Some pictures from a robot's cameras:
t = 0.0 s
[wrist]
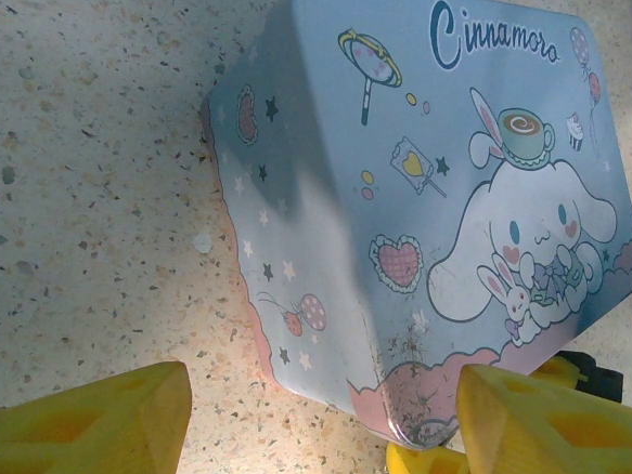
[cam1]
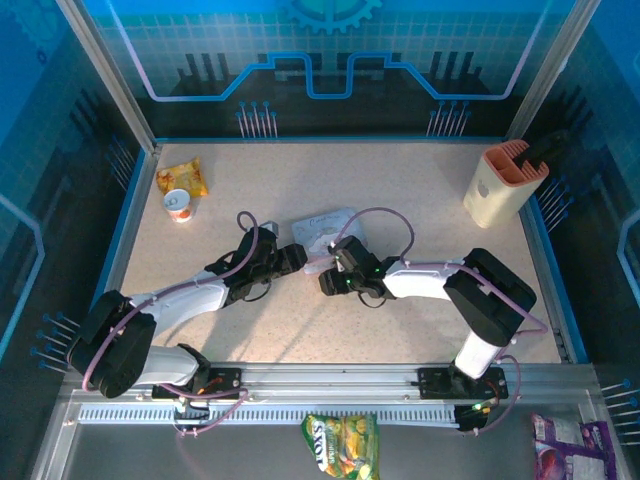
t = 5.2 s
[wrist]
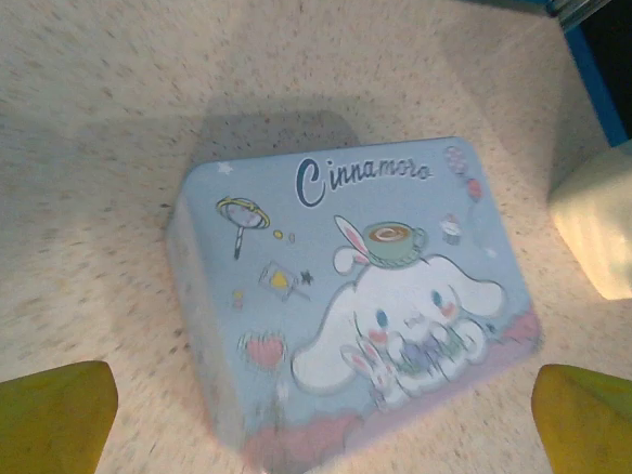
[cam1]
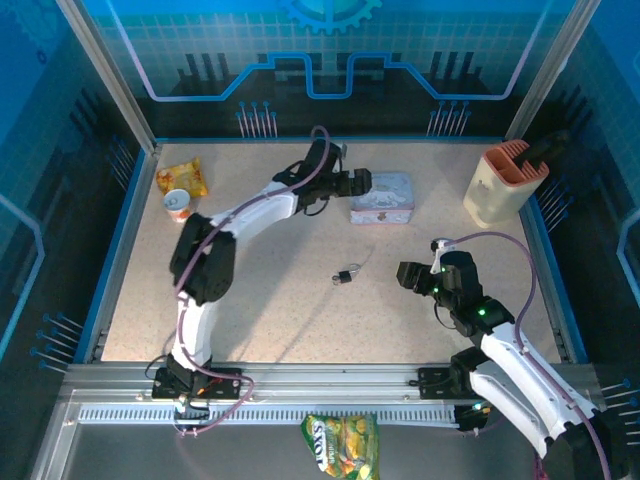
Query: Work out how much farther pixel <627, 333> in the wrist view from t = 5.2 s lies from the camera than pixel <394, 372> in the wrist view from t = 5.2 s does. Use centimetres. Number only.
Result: 20.7
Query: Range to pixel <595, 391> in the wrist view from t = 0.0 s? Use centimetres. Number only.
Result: 17.9
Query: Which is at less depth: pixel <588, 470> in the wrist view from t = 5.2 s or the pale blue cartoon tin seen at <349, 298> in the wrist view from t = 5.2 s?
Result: pixel <588, 470> in the wrist view from t = 5.2 s
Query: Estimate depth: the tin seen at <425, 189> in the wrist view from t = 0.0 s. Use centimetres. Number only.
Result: 12.1
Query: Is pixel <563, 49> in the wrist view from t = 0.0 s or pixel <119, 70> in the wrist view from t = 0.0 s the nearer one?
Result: pixel <119, 70> in the wrist view from t = 0.0 s
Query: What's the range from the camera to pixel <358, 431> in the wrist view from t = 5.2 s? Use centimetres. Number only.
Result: 16.9
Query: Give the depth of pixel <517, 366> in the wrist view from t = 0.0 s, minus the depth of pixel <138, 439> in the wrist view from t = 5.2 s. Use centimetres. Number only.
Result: -6.3
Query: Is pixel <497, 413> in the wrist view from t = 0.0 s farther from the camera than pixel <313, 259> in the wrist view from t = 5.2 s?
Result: No
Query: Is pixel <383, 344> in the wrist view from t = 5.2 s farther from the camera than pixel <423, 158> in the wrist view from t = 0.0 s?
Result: Yes
